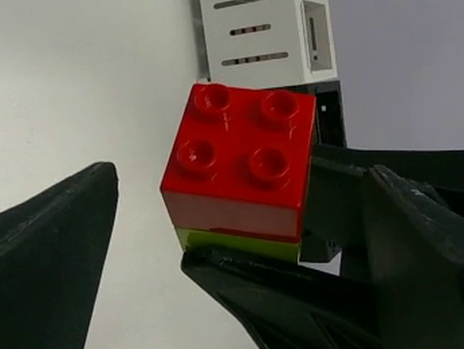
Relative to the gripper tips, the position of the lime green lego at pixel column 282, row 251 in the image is lower.
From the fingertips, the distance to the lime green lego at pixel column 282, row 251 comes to 3 centimeters.
